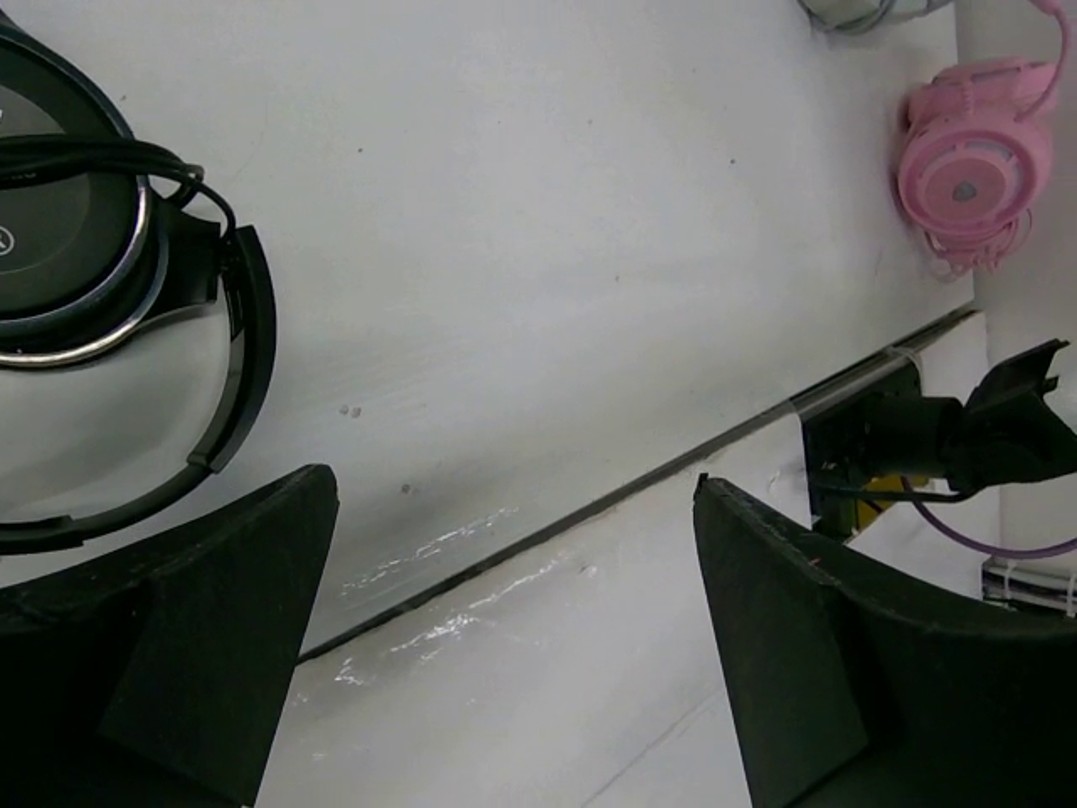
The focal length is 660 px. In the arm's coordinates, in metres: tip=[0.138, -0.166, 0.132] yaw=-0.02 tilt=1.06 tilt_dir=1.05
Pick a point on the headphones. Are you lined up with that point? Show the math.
Headphones: at (106, 260)
Spot straight below the gripper: (299, 450)
Gap right in the image ≈ -0.070 m
Gap up in the image ≈ 0.052 m
Image right, in the arm's axes = (cos(yaw), sin(yaw)) = (cos(-0.02), sin(-0.02)) = (1.000, -0.020)
Image up, in the arm's axes = (-sin(yaw), cos(yaw)) = (0.020, 1.000)
Move = gap right * image right + gap up * image up = -0.070 * (1.000, -0.020) + 0.052 * (0.020, 1.000) = (-0.069, 0.053) m
Goal = tip + move = (0.138, -0.166) + (-0.069, 0.053) = (0.069, -0.113) m
Length of the move = sqrt((-0.069)^2 + 0.053^2) = 0.087 m
Lined up (within 0.02 m)? 0.087 >= 0.02, so no
